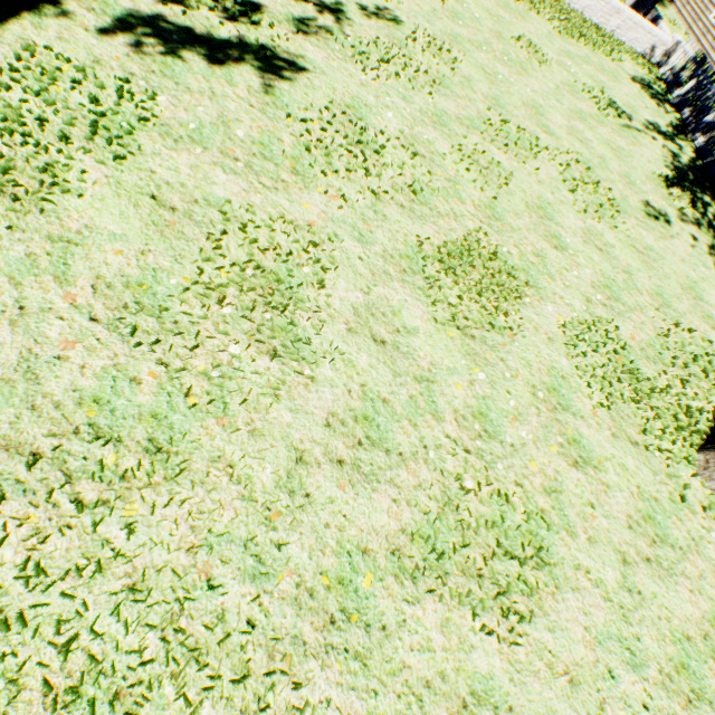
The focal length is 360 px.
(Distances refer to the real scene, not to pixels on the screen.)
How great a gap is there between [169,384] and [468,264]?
174 inches

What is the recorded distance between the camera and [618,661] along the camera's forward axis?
12.0ft

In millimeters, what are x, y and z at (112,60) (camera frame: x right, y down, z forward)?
(-3229, -3905, 4707)

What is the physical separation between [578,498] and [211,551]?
13.5 ft

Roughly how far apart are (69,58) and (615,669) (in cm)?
922

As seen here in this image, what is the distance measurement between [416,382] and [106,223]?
3744 millimetres

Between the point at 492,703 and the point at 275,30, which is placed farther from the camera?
the point at 275,30

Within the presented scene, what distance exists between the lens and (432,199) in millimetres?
5875

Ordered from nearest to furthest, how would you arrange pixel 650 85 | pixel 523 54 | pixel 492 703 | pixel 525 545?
pixel 492 703, pixel 525 545, pixel 523 54, pixel 650 85

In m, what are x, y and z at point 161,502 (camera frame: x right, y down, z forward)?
(-1.58, 1.17, 2.88)

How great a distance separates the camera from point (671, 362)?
245 inches

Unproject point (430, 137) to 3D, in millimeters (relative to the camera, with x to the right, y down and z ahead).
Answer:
(1363, -4090, 6660)

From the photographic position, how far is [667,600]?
4.16 meters

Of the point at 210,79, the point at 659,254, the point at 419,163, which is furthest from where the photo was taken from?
the point at 659,254

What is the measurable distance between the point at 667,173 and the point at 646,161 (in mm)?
828

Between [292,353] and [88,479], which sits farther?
[292,353]

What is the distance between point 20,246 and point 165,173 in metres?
1.70

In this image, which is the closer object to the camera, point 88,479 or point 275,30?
point 88,479

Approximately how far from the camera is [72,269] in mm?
3404

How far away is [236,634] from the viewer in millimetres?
2695

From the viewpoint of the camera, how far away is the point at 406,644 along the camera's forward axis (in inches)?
120

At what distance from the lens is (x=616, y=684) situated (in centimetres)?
354

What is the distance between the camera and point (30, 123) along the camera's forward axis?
391 cm
